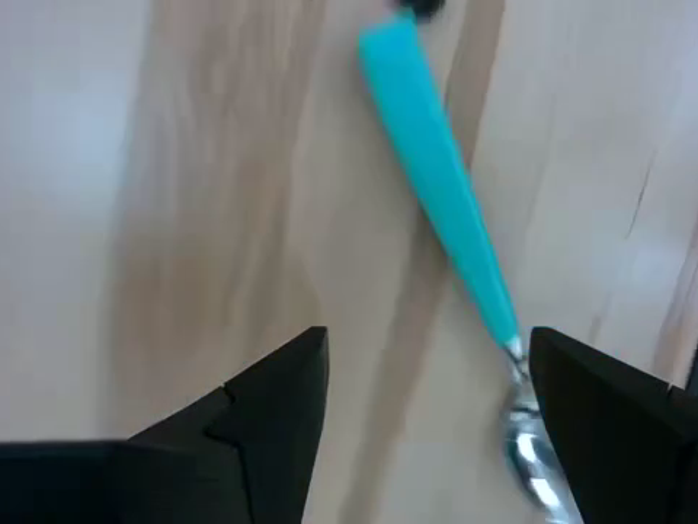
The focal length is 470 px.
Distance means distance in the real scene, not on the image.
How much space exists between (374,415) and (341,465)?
2.1 centimetres

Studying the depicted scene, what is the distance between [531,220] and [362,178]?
0.065m

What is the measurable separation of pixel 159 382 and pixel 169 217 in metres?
0.052

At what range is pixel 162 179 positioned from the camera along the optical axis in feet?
0.472

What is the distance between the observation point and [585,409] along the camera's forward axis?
0.079 metres

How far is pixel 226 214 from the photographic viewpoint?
149 mm

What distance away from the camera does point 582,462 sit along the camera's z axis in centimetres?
8.0

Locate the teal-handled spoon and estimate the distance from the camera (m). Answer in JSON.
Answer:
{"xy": [448, 204], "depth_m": 0.148}

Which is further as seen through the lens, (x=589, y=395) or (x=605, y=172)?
(x=605, y=172)

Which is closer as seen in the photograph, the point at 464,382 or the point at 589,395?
the point at 589,395

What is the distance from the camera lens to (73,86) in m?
0.136

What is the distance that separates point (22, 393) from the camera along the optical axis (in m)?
0.145

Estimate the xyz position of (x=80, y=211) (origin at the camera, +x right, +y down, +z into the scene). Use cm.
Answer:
(-7.7, -1.4, 14.1)

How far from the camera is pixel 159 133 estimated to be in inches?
5.58

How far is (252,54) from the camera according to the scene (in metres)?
0.143

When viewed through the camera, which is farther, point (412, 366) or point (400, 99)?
point (412, 366)

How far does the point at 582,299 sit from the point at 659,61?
9.5 centimetres

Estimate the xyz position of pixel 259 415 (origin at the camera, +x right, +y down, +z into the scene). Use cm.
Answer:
(-1.2, 2.1, 6.6)
